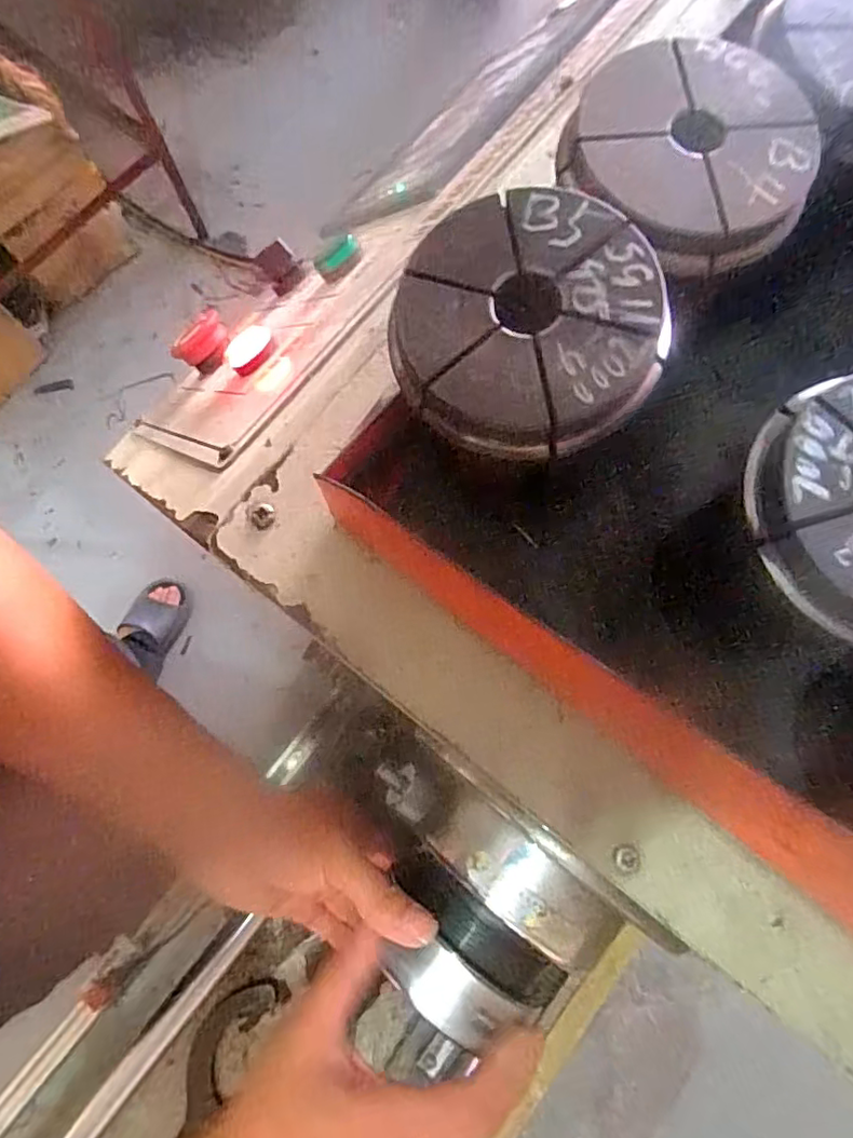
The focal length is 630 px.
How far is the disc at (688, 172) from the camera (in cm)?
17.7
